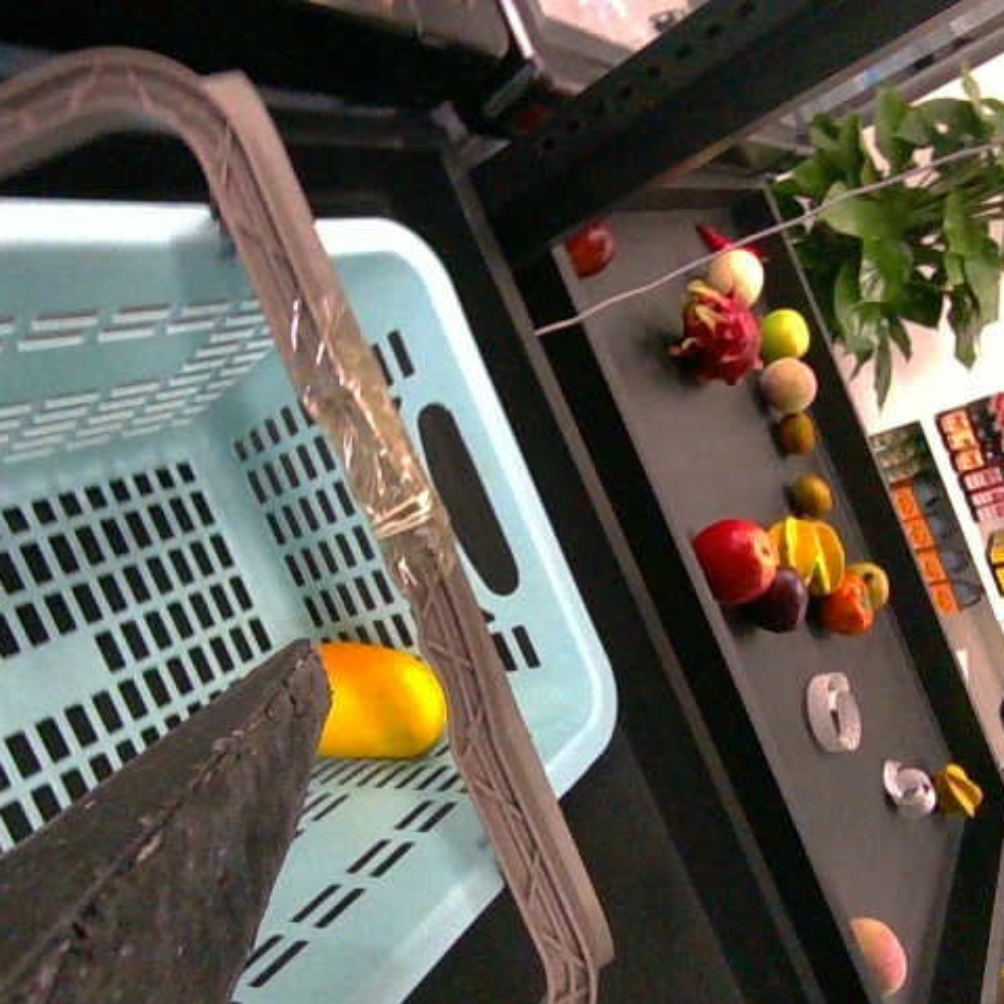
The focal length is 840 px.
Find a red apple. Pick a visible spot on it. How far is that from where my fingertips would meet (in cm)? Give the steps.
Where the fingertips would meet: pixel (651, 690), depth ≈ 10.2 cm
Red apple: pixel (734, 550), depth ≈ 94.6 cm
Forward = object depth - fingertip depth = 94.6 - 10.2 = 84.4 cm
Right of the fingertips ≈ 16.8 cm
Down from the fingertips ≈ 1.9 cm
Total distance = √(forward² + right² + down²) = √(84.4² + 16.8² + 1.9²) = 86.1 cm
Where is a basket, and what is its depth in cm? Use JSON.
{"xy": [139, 514], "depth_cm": 47.4}
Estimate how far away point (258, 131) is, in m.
0.222
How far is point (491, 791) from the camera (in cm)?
23.5
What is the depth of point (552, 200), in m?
0.741
